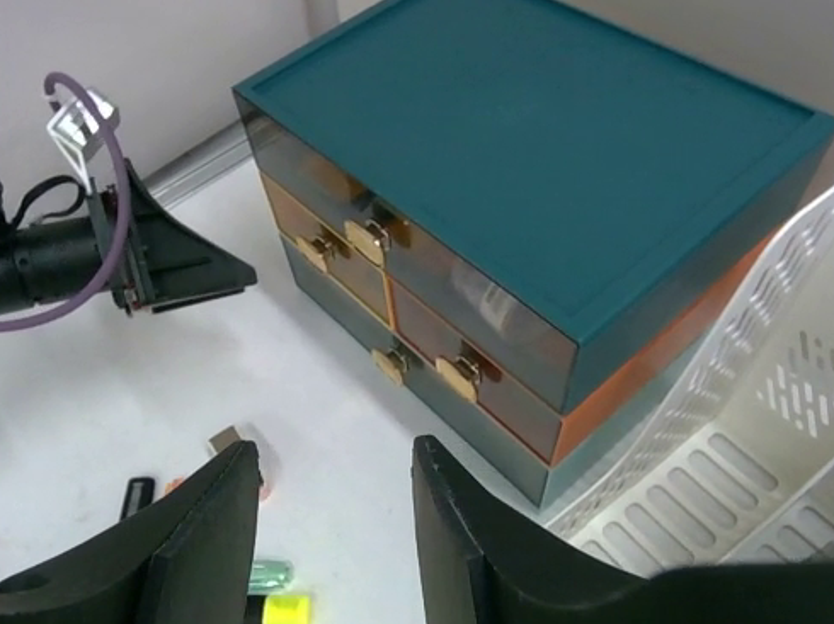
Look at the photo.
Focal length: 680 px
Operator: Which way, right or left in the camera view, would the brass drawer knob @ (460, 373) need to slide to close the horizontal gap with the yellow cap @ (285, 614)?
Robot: Left
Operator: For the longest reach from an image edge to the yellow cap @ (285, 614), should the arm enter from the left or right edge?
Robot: Right
